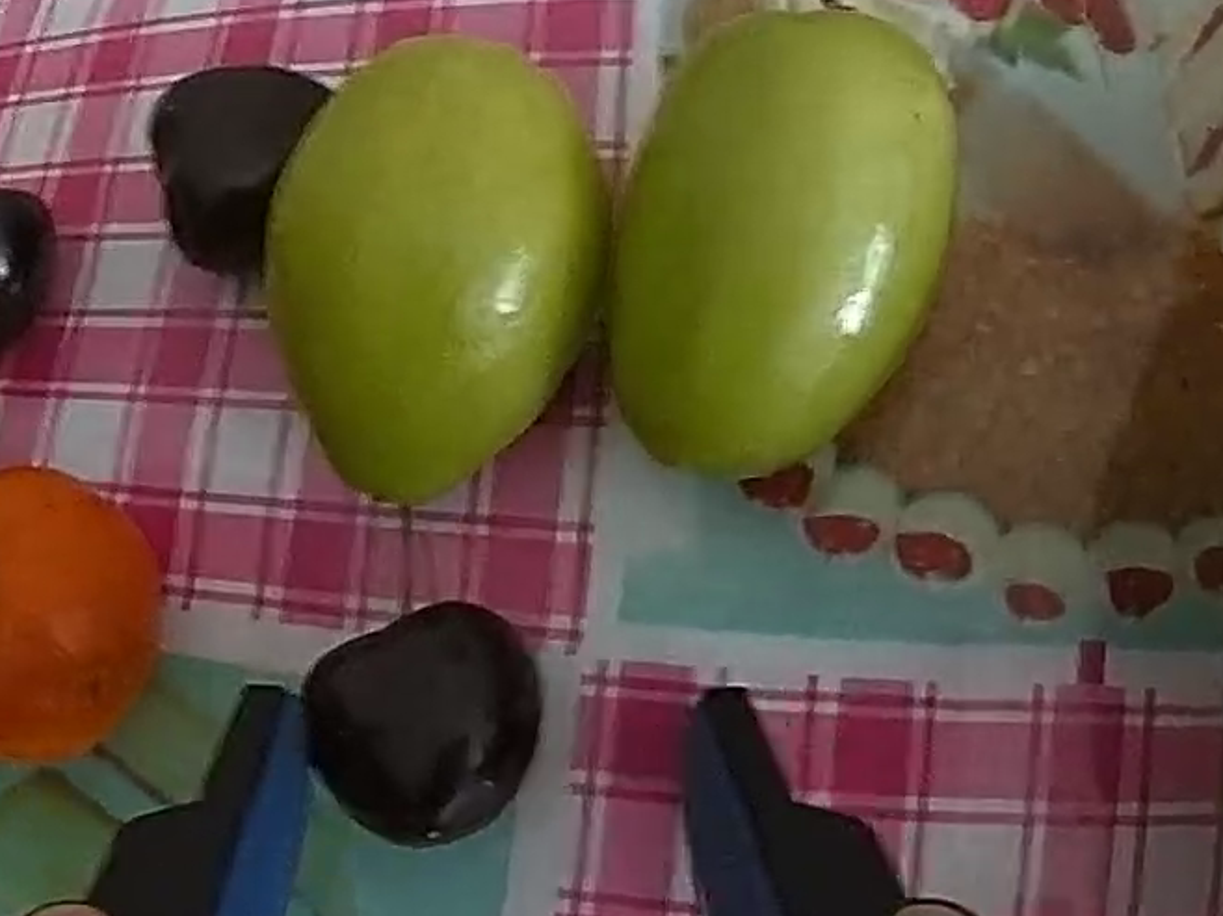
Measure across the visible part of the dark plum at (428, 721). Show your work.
Actual size ≈ 2.5 cm
Opposite edges: (385, 627), (478, 830)
Apparent size = √((478 − 385)² + (830 − 627)²) = 223 px
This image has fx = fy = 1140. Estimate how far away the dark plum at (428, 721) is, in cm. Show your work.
Distance = focal length × actual size ÷ apparent size = 1140 × 2.5 ÷ 223 = 12.8 cm
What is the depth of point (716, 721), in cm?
10.9
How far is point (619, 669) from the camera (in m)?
0.13
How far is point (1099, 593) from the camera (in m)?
0.12
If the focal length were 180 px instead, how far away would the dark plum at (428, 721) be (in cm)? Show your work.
Distance = focal length × actual size ÷ apparent size = 180 × 2.5 ÷ 223 = 2.0 cm
